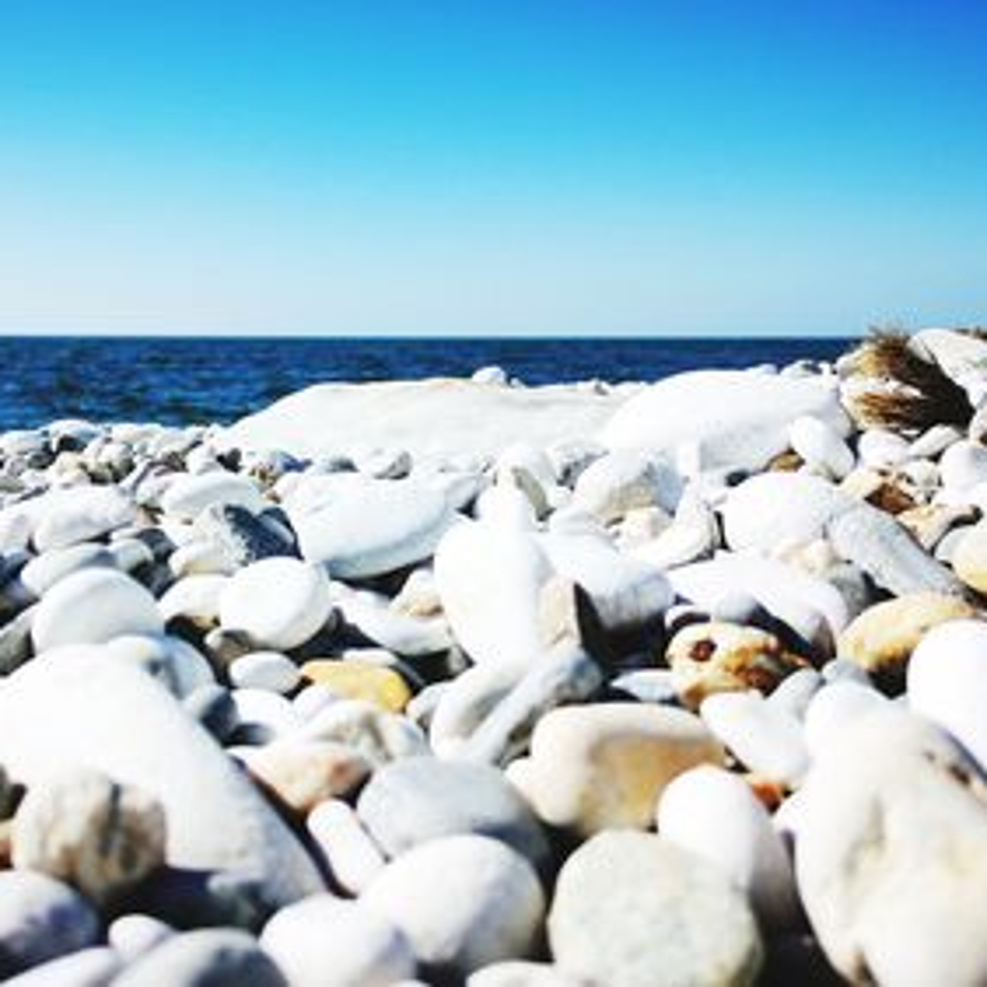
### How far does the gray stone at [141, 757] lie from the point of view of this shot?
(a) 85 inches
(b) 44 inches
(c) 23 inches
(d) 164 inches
(c) 23 inches

